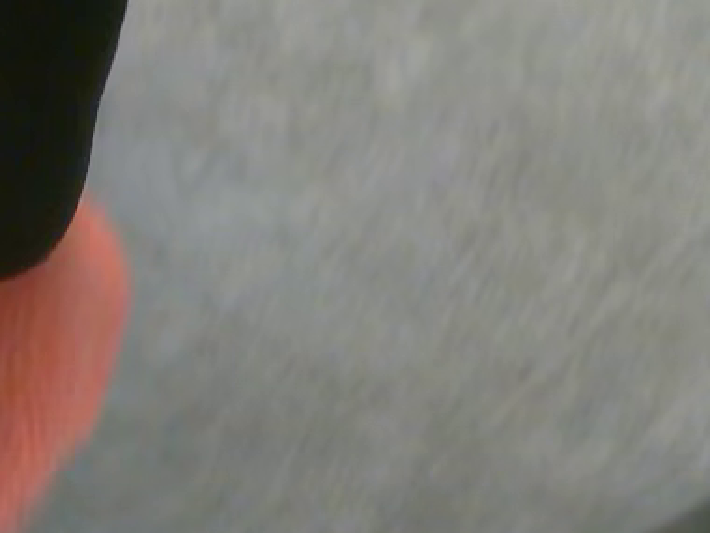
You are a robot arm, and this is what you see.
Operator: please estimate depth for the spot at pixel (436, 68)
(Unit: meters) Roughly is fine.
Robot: 0.56
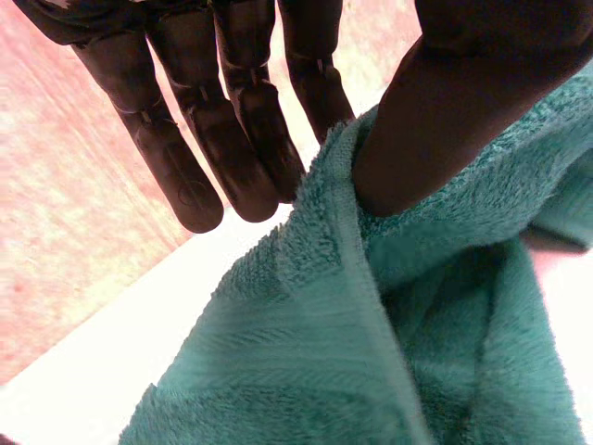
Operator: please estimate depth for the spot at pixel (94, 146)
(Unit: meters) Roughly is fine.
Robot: 0.56
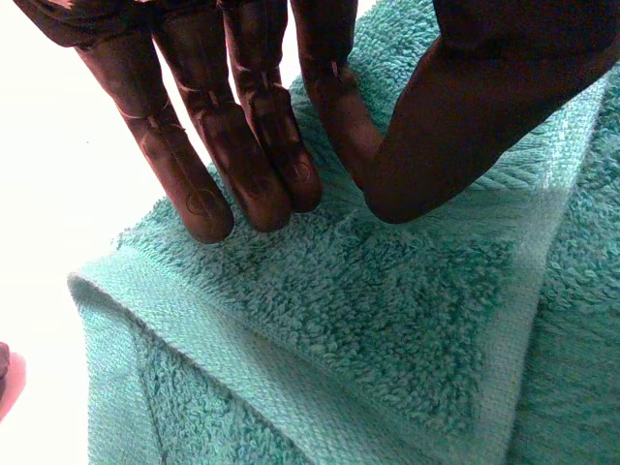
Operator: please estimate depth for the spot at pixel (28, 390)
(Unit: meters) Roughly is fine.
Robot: 0.20
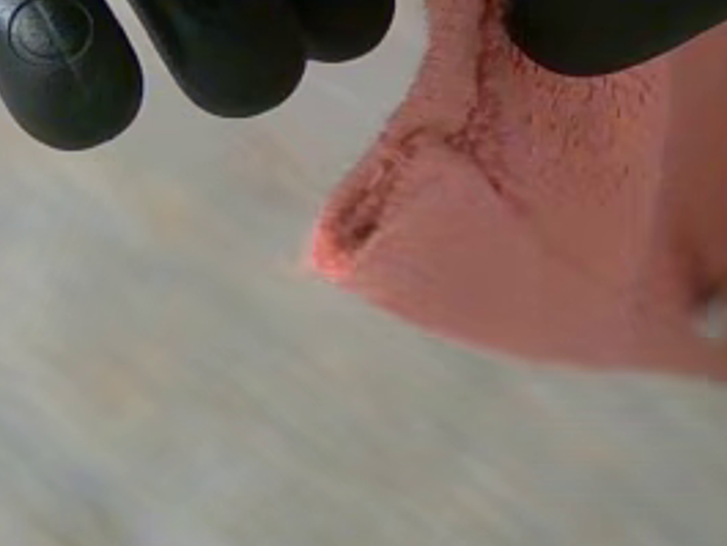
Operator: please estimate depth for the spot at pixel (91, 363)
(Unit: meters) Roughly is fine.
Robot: 0.57
